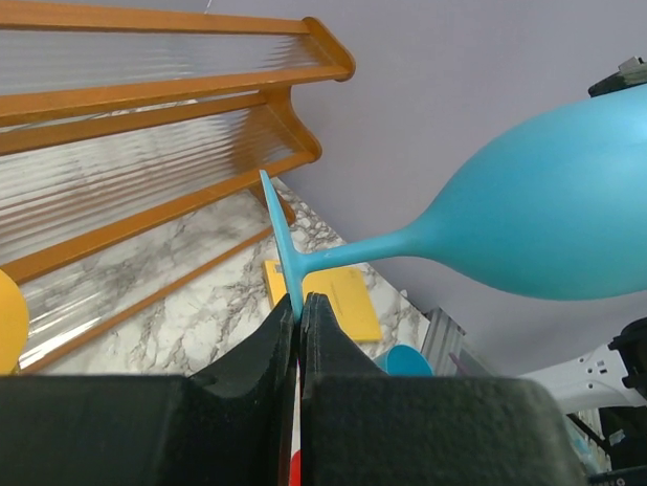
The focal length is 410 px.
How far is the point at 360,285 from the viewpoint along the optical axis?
790 millimetres

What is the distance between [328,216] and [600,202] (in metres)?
0.774

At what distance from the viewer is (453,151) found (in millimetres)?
727

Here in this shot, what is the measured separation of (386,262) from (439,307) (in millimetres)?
155

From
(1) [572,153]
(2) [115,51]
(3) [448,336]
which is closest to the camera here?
(1) [572,153]

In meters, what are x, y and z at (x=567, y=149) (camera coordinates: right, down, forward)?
(0.085, -0.032, 0.142)

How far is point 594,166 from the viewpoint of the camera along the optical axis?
0.137 metres

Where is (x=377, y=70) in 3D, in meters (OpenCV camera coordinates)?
(0.093, -0.298, 0.715)

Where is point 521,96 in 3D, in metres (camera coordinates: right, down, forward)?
(0.309, -0.227, 0.639)

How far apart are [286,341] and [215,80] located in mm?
358

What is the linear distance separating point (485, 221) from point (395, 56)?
0.625 meters

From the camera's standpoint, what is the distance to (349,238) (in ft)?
2.985

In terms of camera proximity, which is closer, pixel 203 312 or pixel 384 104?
pixel 203 312

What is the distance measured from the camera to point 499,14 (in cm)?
60.0

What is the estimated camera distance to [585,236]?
0.139 metres

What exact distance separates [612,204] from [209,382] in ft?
0.453

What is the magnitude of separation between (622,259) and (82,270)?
1.825 ft

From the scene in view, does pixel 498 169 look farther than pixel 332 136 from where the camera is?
No

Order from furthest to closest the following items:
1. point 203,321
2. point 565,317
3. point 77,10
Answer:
1. point 565,317
2. point 203,321
3. point 77,10

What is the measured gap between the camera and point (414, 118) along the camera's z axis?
73.0cm

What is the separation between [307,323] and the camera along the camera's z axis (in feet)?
0.362

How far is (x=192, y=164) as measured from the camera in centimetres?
70.8

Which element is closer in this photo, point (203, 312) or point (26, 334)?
point (26, 334)
